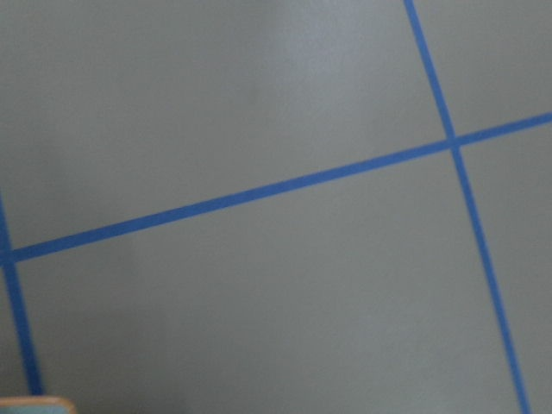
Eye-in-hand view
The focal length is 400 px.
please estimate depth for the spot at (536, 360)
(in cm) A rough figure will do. 40 centimeters.
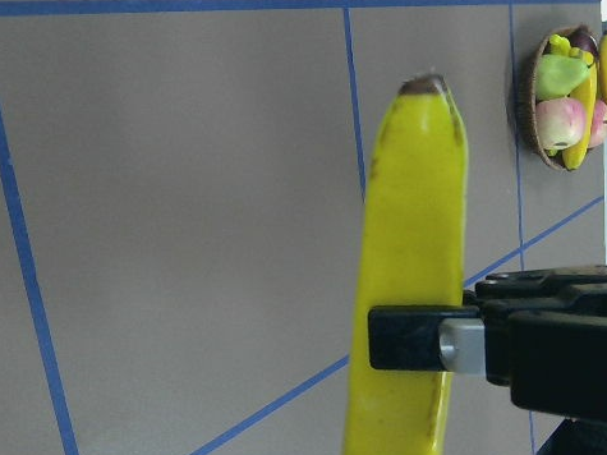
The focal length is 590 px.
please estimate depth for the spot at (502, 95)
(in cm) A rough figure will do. 93 centimeters.
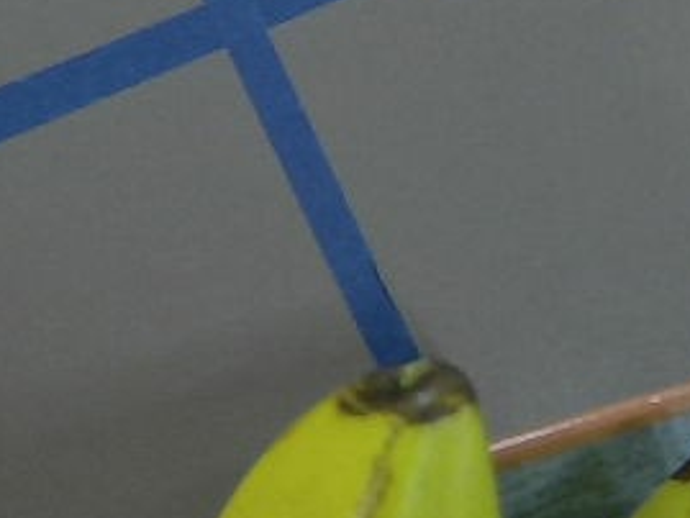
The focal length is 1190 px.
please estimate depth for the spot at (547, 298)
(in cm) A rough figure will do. 27 centimeters.
